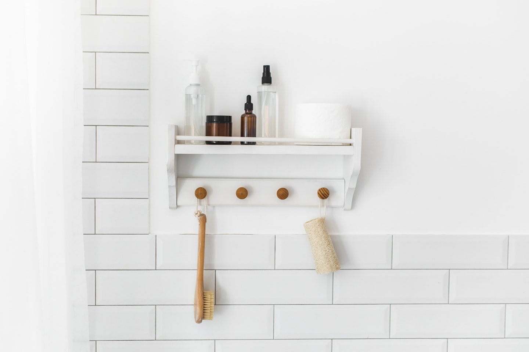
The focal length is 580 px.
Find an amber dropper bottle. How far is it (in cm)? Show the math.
Pixel: (248, 121)
Edge pixels: (247, 145), (249, 95)
Apparent span = √((249 − 247)² + (145 − 95)²) = 50 px
Actual span ≈ 9.9 cm
Depth = focal length × actual span ÷ apparent span = 580 × 9.9 ÷ 50 = 114.8 cm
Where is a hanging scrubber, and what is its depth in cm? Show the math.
Pixel: (321, 241)
Edge pixels: (318, 190), (325, 272)
Apparent span = √((325 − 318)² + (272 − 190)²) = 82 px
Actual span ≈ 17.2 cm
Depth = focal length × actual span ÷ apparent span = 580 × 17.2 ÷ 82 = 121.7 cm
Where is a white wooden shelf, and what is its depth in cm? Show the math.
Pixel: (267, 185)
Edge pixels: (167, 172), (359, 171)
Apparent span = √((359 − 167)² + (172 − 171)²) = 192 px
Actual span ≈ 40.2 cm
Depth = focal length × actual span ÷ apparent span = 580 × 40.2 ÷ 192 = 121.4 cm
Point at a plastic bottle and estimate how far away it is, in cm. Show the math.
Pixel: (194, 106)
Edge pixels: (194, 60), (194, 143)
Apparent span = 143 − 60 = 83 px
Actual span ≈ 17.1 cm
Depth = focal length × actual span ÷ apparent span = 580 × 17.1 ÷ 83 = 119.5 cm
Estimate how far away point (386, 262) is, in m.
1.268
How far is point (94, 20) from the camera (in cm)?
119.7
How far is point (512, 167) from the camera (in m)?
1.272
